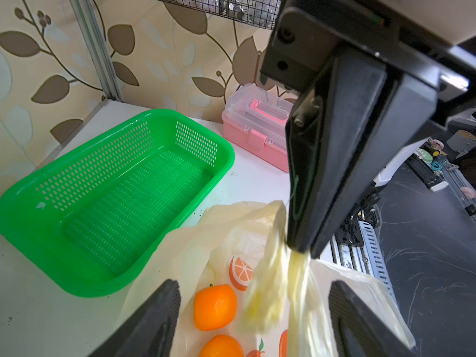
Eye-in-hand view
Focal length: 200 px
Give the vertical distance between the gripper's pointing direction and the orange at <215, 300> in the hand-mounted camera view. 0.232 meters down.
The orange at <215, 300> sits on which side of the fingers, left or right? Left.
